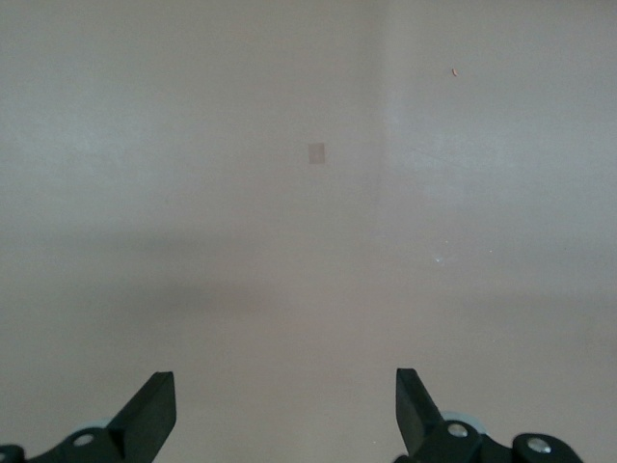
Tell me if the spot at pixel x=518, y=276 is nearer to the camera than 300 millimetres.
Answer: No.
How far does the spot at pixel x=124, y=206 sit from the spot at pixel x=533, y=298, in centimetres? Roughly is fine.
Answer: 65 centimetres.
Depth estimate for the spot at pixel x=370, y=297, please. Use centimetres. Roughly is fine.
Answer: 59 centimetres.
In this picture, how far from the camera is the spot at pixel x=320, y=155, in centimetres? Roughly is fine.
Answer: 55 centimetres.
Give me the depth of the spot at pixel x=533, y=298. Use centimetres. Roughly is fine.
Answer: 59 centimetres.
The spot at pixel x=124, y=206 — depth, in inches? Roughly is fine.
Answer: 22 inches.
